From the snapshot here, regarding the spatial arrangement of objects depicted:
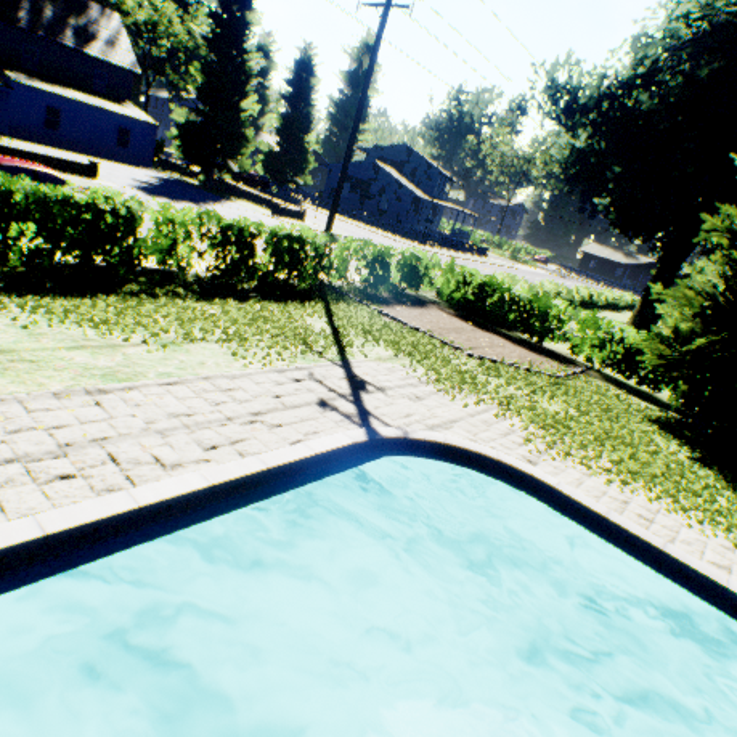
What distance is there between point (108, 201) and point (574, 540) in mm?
11340

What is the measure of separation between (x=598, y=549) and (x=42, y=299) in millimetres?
10516

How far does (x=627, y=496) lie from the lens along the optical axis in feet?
28.9

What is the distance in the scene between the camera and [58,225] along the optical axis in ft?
34.1

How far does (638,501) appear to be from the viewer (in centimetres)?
877

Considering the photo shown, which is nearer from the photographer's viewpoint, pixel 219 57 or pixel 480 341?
pixel 480 341

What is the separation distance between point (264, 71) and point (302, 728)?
293ft

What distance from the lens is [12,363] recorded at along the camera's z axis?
704 centimetres

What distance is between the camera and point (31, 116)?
1380 inches

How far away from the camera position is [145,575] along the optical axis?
5.67 metres

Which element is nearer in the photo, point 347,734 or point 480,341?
point 347,734

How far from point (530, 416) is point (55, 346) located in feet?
29.8

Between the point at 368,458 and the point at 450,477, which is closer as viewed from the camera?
the point at 368,458

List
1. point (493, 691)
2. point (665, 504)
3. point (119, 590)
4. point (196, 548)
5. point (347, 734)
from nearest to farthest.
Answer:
point (119, 590), point (196, 548), point (347, 734), point (493, 691), point (665, 504)

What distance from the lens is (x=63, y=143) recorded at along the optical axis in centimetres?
3711

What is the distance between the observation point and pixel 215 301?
12298 mm

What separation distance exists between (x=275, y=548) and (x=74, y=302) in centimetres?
605

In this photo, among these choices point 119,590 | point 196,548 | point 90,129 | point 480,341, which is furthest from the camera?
point 90,129

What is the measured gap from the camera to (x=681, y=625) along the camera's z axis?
738 cm

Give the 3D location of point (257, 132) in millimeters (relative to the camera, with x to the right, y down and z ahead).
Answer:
(-16091, -34439, 74492)

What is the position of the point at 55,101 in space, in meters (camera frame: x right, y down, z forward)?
(-21.78, -18.60, 35.68)

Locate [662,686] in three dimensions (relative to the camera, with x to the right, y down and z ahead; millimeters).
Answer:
(4334, 4676, 7604)

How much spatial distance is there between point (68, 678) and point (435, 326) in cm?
1374
